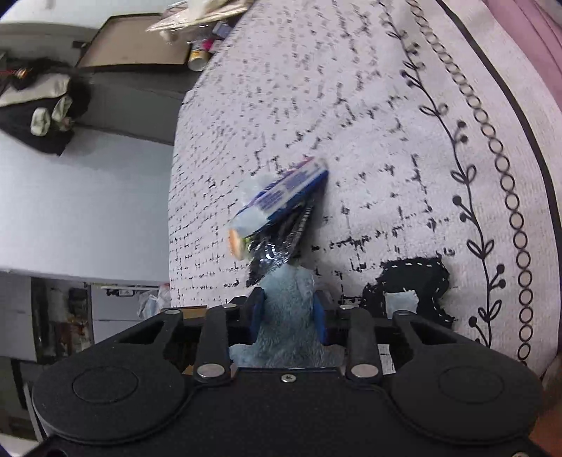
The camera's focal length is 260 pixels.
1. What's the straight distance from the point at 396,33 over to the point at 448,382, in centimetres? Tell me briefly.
The distance from the point at 396,33 to the point at 448,382 is 21.5 cm.
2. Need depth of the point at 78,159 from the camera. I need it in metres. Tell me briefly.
From the viewpoint of this photo, the point at 78,159 is 1.124 m away.
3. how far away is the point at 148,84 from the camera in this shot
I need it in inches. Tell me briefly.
The point at 148,84 lies at roughly 25.3 in from the camera.
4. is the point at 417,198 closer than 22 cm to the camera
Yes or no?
Yes
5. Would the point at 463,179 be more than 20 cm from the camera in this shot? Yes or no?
No
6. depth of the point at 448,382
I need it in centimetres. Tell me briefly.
Seen from the camera, the point at 448,382 lies at a depth of 4.5 cm.
